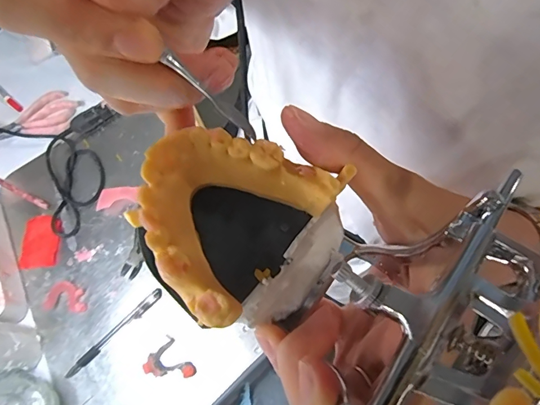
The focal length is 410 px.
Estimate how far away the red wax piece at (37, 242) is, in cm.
59.0
